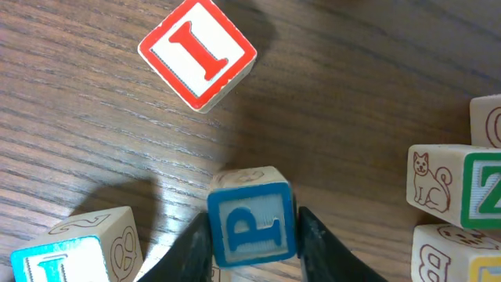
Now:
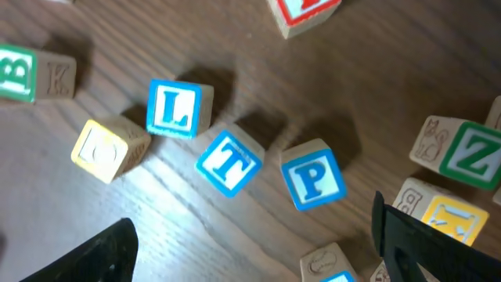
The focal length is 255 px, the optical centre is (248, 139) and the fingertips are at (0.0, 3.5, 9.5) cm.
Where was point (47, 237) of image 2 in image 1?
out of view
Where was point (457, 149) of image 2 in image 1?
[472, 190]
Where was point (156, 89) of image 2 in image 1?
[28, 263]
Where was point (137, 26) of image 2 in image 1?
out of view
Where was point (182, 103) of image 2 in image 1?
[80, 267]
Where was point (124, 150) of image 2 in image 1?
out of view
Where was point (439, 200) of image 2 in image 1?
[477, 261]
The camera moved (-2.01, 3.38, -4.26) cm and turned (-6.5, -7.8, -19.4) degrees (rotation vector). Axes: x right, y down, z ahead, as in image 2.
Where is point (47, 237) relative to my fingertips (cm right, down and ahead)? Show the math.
Same point in image 1: out of view, so can't triangulate
Depth: about 20.5 cm
Right of the camera: about -16.4 cm
Down from the camera: about 8.0 cm
From the fingertips = (right, down, depth) - fingertips = (-16.4, 8.0, 20.5) - (0.0, 3.5, 9.5) = (-16.4, 4.5, 11.0) cm
Between the fingers? no
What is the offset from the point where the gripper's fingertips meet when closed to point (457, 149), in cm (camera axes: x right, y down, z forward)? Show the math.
Same point in image 1: (472, 190)
Lens distortion: small
With the camera's turn undone = (472, 190) rotated by (6.5, 7.8, 19.4) degrees = (502, 250)
Disparity in y = 250 - 149 = 101 px
Pixels from centre = 250 - 139 = 111 px
Depth = (focal length * move down - pixels from centre * move ahead) / disparity = (255 * 3.38 - 111 * (-4.26)) / 101 = (861.9 - (-472.86)) / 101 = 1334.76 / 101 = 13.2 cm
Right of the camera: about 11.0 cm
Down from the camera: about 0.5 cm
From the fingertips = (right, down, depth) - fingertips = (11.0, 0.5, 13.2) - (0.0, 3.5, 9.5) = (11.0, -3.0, 3.7) cm
Between the fingers? no
